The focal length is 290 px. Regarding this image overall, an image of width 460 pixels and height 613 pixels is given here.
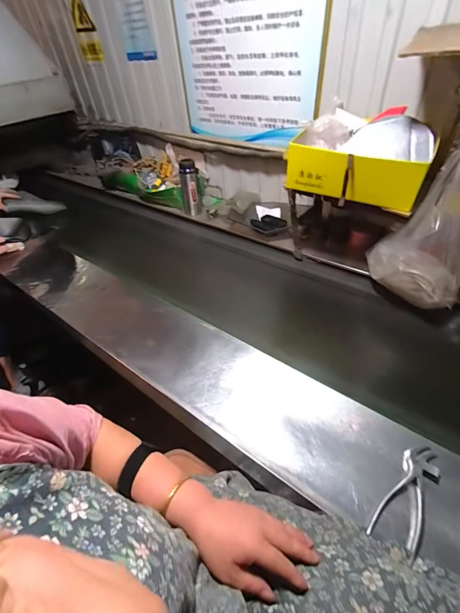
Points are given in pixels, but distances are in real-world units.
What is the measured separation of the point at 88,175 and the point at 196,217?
90.5 cm

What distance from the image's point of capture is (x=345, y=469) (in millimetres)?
531

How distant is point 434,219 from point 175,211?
3.474 ft

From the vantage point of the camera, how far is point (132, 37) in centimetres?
125.5

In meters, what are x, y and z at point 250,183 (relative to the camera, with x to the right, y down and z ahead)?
(0.093, -0.561, 1.307)

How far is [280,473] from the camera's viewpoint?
531 mm

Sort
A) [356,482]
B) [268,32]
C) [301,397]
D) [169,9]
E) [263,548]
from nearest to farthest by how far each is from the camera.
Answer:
[263,548]
[356,482]
[301,397]
[268,32]
[169,9]

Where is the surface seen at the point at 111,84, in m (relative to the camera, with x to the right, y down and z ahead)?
(-0.626, -1.170, 1.514)

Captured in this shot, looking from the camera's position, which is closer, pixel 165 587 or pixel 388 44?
pixel 165 587

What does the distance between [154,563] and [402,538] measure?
418 mm

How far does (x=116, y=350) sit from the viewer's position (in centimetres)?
76.3

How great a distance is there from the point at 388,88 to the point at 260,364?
2.774ft

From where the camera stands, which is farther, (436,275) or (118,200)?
(118,200)

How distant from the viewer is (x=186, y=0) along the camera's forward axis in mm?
1030

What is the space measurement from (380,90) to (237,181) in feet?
2.174

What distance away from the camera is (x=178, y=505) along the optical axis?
370mm

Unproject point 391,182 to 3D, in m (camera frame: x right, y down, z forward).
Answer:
(0.388, -0.298, 0.690)

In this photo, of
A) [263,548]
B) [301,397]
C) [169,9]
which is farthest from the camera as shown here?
[169,9]

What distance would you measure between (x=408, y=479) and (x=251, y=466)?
11.09 inches

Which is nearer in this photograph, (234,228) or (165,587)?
(165,587)

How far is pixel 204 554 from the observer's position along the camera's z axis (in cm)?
34.8

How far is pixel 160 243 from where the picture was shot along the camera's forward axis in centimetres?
125.7

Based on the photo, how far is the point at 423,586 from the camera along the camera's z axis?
0.347 m
